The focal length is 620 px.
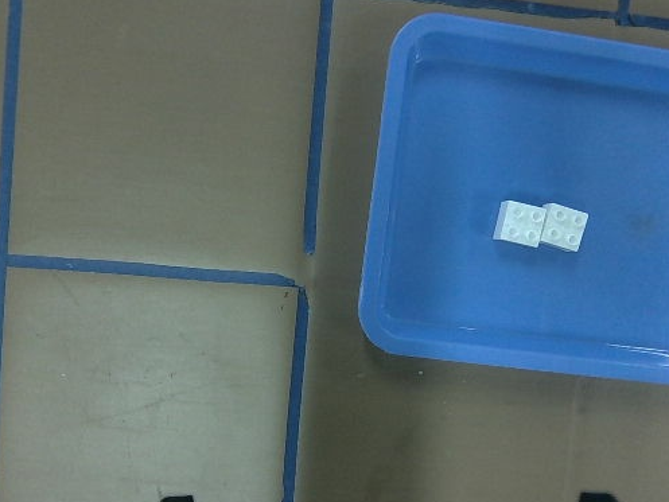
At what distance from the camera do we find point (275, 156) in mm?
511

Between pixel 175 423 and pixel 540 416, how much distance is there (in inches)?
12.08

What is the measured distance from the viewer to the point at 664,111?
530 mm

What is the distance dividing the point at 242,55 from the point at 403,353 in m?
0.270

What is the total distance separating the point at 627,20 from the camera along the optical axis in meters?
0.530

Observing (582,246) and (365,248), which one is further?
(582,246)

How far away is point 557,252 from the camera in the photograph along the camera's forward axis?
52.6cm

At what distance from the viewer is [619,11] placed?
529mm

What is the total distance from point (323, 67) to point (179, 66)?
0.377 ft

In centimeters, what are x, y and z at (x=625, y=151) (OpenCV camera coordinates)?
(24.6, -8.4, 52.8)

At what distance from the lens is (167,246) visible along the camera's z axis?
0.506 metres

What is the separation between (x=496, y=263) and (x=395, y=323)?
100 mm

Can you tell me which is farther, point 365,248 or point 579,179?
point 579,179

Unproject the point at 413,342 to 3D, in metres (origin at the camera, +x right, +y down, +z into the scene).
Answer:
(0.062, 0.072, 0.488)

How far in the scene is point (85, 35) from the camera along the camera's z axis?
1.641 feet

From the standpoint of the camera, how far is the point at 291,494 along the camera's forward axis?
51.4cm

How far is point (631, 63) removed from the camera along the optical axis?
0.501 metres

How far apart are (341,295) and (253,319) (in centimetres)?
7.5

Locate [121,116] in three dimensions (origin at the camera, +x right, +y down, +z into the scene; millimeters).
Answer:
(-169, -107, 503)

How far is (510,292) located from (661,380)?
13.9 cm
